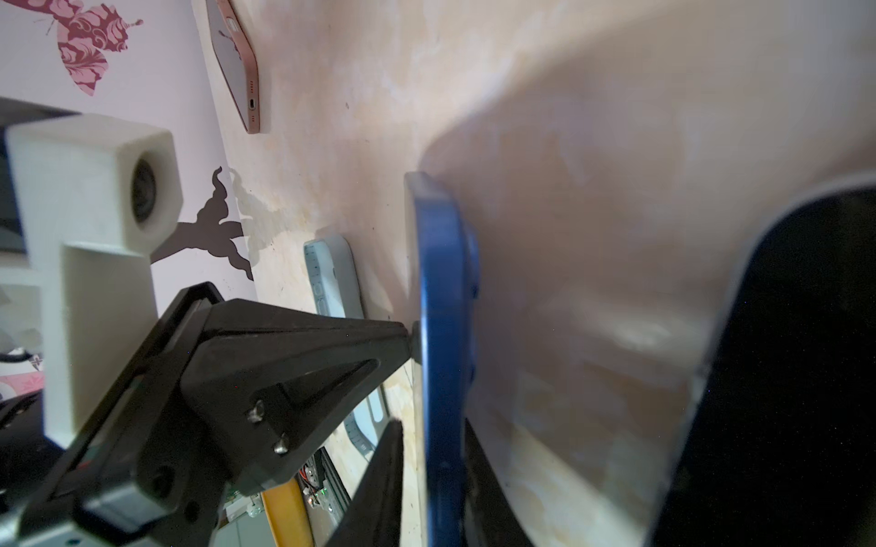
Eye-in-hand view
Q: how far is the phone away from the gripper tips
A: around 13.5 in
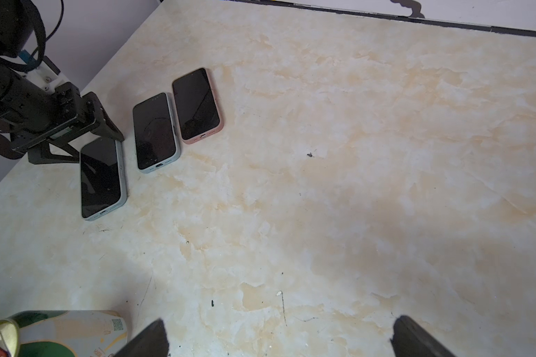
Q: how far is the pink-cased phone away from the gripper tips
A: around 13.7 in
